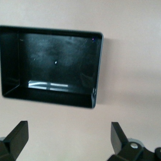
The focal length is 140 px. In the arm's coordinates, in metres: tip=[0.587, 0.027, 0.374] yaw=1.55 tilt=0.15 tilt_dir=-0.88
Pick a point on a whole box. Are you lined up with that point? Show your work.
Whole box: at (50, 69)
Spot straight below the gripper: (87, 69)
Gap right in the picture ≈ -0.138 m
Gap up in the picture ≈ -0.003 m
Picture right, in the arm's axes = (cos(yaw), sin(yaw)) = (cos(1.55), sin(1.55)) = (0.021, 1.000)
Picture up, in the arm's axes = (-sin(yaw), cos(yaw)) = (-1.000, 0.021)
Move = gap right * picture right + gap up * picture up = -0.138 * (0.021, 1.000) + (-0.003) * (-1.000, 0.021) = (0.000, -0.138) m
Goal = tip + move = (0.587, 0.027) + (0.000, -0.138) = (0.587, -0.111) m
Length of the move = sqrt(0.000^2 + (-0.138)^2) = 0.138 m
Lined up (within 0.02 m)? 0.138 >= 0.02, so no
